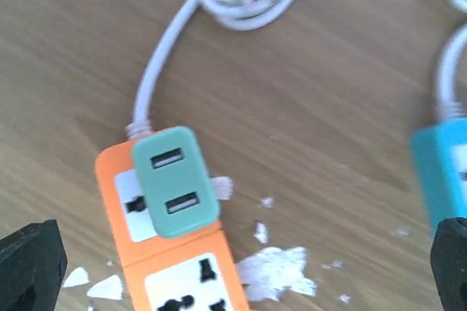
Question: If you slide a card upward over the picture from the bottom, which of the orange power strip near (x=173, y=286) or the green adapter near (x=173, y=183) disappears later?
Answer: the green adapter

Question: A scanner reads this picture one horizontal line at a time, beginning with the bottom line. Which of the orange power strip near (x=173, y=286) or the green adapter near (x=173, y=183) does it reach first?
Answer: the orange power strip

